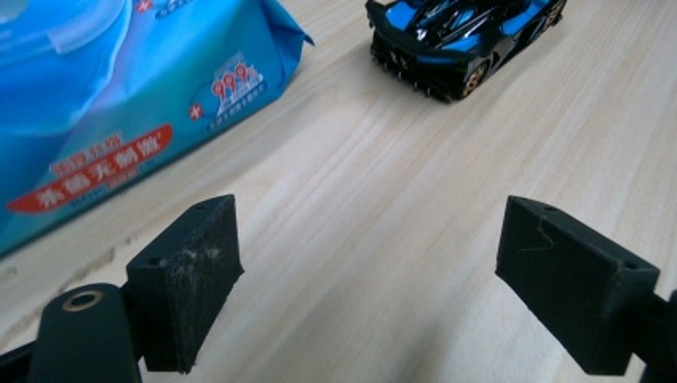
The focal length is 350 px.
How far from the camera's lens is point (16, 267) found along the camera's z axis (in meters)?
0.14

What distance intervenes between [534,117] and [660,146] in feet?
0.20

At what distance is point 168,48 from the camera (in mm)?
134

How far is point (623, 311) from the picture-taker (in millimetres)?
63

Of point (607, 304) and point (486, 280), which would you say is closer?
point (607, 304)

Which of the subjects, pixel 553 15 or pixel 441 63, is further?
pixel 553 15

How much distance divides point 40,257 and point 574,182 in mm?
235

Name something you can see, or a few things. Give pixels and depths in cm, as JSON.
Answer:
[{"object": "blue wet-wipe pack", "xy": [120, 102], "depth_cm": 12.6}]

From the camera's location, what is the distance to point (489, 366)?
0.390 ft

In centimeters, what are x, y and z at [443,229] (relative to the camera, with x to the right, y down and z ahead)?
(4.5, 1.6, 14.8)

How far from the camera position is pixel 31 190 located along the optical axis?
4.84 inches

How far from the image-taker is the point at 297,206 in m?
0.15

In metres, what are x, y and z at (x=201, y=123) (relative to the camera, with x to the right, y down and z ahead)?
(-0.062, -0.031, 0.158)

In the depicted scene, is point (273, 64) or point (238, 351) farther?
point (273, 64)

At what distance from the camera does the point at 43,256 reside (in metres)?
0.14

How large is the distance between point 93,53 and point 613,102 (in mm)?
253

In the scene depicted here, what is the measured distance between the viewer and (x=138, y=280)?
63mm

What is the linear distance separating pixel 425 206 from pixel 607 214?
0.08 meters
